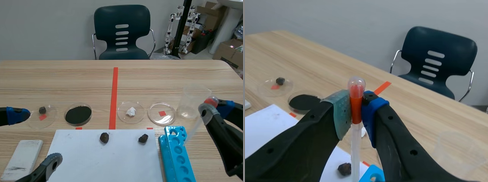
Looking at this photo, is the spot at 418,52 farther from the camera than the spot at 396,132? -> yep
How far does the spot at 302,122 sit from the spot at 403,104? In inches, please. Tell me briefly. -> Estimated: 18.2 inches.
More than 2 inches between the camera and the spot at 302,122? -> yep
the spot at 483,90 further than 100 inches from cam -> nope
